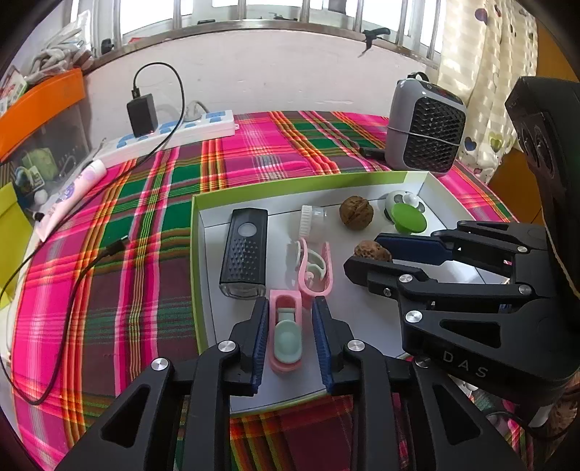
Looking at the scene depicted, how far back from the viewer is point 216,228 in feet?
0.583

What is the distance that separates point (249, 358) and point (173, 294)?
96mm

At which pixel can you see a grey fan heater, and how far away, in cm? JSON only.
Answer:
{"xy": [427, 137], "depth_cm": 21.3}

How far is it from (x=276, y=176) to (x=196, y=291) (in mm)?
164

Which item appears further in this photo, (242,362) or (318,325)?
(318,325)

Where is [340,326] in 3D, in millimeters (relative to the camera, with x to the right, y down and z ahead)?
(22, 35, 91)

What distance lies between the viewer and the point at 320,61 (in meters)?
0.384

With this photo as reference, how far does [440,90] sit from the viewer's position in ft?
0.573

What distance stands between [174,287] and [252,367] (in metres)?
0.101

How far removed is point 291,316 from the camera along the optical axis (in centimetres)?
11.3

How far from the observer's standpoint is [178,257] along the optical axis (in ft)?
0.522

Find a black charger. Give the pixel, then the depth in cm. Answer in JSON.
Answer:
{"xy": [142, 115], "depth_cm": 24.7}

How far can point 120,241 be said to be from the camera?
15.6 centimetres

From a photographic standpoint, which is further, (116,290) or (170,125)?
(170,125)

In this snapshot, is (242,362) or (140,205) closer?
(242,362)

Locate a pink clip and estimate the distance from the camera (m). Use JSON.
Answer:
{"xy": [315, 268], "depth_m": 0.142}

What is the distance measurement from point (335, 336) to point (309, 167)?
0.684ft

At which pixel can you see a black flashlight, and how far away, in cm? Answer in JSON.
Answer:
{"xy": [244, 253], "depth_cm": 13.6}

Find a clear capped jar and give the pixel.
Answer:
(312, 217)

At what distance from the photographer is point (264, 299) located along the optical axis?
0.367ft

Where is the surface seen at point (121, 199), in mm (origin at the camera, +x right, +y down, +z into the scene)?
(-199, -56, 206)

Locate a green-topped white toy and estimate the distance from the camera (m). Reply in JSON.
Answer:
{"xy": [404, 213], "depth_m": 0.160}

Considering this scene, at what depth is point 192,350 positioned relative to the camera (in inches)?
4.59
